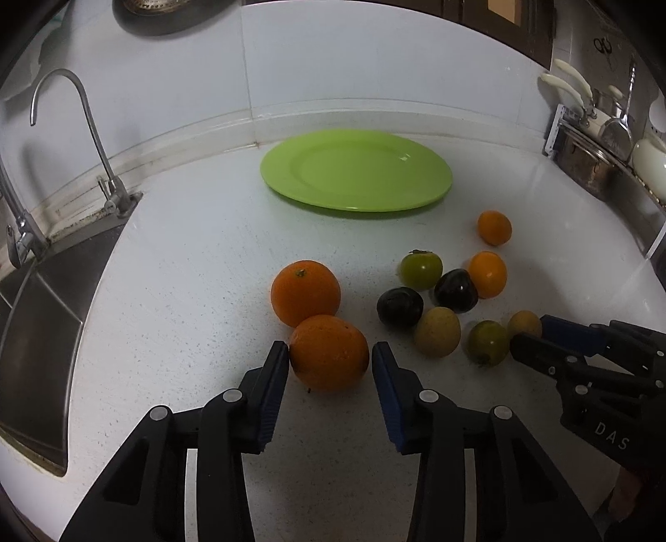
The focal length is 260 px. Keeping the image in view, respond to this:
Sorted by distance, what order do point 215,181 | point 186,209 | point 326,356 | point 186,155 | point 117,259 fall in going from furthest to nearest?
point 186,155 → point 215,181 → point 186,209 → point 117,259 → point 326,356

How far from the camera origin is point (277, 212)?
0.23m

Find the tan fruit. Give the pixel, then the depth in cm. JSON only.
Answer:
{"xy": [525, 324], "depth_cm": 12.8}

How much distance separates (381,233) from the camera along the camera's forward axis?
21.1 centimetres

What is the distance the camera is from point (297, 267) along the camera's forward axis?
14.3cm

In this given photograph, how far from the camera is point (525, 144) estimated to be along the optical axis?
0.43 meters

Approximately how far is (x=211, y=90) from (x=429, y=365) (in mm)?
438

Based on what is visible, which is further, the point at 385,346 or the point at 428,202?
the point at 428,202

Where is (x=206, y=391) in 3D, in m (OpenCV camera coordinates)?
(-0.072, 0.063, 0.128)

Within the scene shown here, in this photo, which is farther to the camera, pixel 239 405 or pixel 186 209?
pixel 186 209

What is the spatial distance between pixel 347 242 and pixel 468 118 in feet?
1.43

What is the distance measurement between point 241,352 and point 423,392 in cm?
11.0

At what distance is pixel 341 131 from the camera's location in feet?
1.08

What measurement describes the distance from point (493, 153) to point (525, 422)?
473 millimetres

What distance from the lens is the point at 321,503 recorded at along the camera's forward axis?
3.59 inches

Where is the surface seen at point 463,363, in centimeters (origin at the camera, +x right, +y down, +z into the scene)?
(8.2, 4.9, 13.6)

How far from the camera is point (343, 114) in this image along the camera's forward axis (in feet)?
1.15

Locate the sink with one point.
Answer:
(33,317)

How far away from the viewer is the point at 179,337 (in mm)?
150
